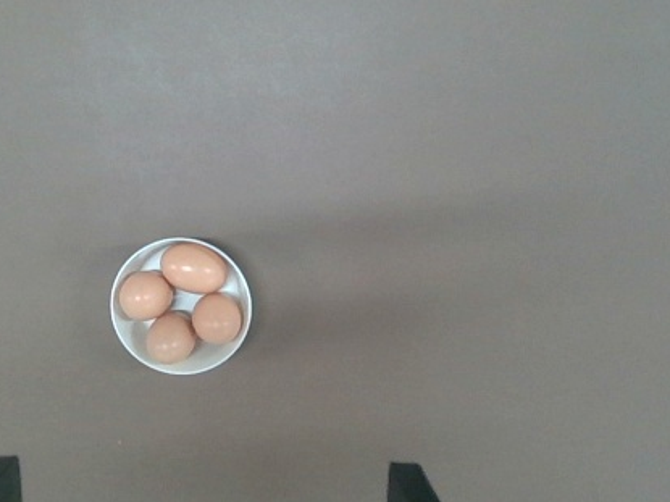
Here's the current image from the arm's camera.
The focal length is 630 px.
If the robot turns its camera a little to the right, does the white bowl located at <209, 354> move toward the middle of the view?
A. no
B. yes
A
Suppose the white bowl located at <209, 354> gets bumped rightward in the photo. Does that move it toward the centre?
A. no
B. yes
B
